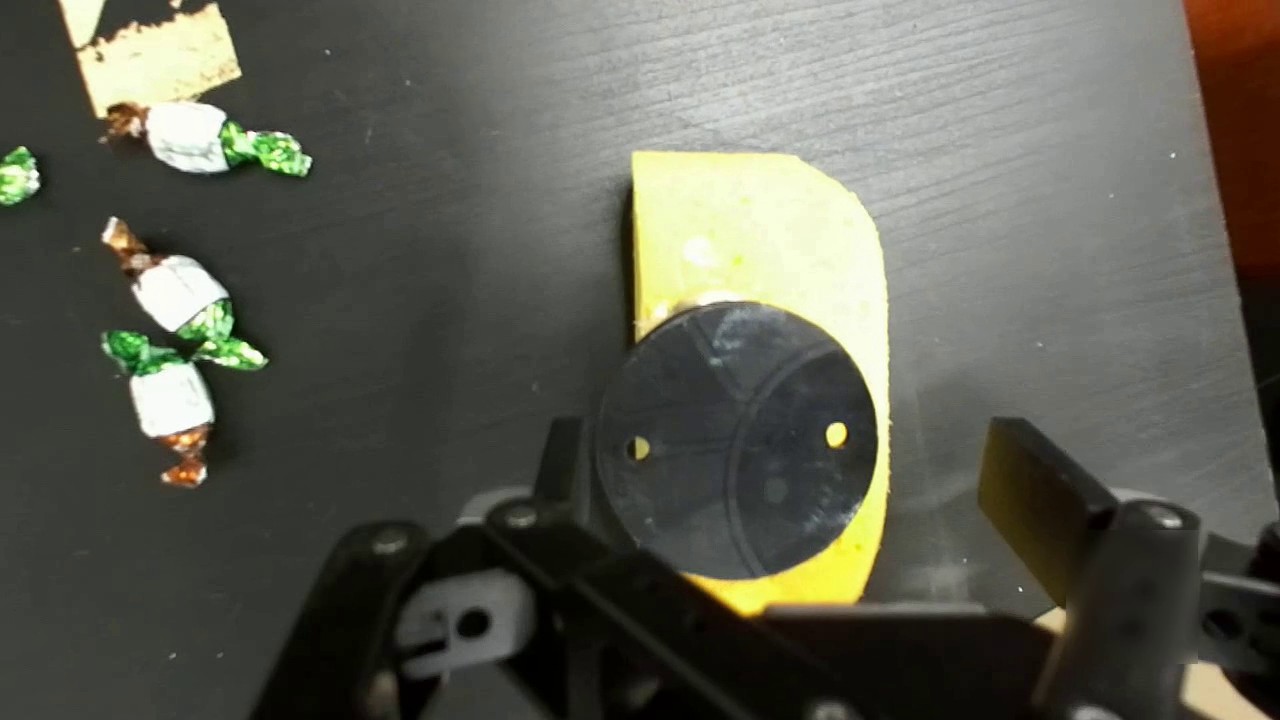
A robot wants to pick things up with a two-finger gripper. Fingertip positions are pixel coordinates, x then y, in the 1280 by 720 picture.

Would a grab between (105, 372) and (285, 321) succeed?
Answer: Yes

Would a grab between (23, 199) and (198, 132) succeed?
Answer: No

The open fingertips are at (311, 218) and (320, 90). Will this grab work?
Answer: No

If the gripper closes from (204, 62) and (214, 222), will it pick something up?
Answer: Yes

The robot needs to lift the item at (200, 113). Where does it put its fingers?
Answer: [[210, 207], [215, 78]]

